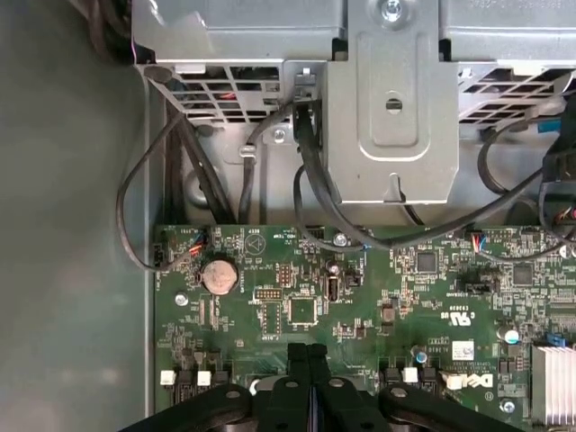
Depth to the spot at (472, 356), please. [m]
The camera is 0.212 m from the spot at (472, 356).
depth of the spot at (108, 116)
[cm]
Its depth is about 16.4 cm.
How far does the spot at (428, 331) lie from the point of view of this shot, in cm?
Its depth is about 21.2 cm.
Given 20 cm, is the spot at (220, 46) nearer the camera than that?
yes
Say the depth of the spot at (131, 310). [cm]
Around 18.9 cm.
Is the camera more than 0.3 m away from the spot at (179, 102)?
no
